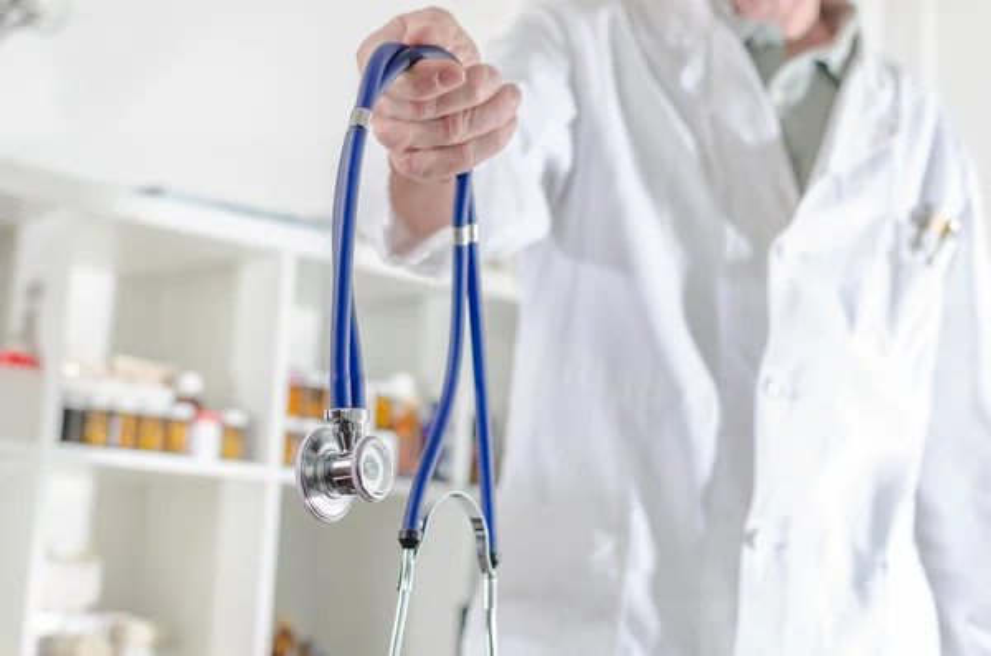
### Please tell me the depth of the stethoscope chest piece seen at (342,466) as seen from the camera. Give it in m.
0.97

### From the camera, how far is the blue stethoscope tubing seen at (459,296)? Give it in m.
1.07

### Tell me the distance from the camera to pixel (620,194). Give it in m.
1.44

### I want to know how far pixel (753,375) is from the camera. Give it in m.
1.43

### What's the camera's distance to pixel (664,177)? Give it in m.
1.47

### In the actual world, pixel (753,375) is how far from the blue stethoscope tubing seen at (459,296)? Give it in m.
0.41

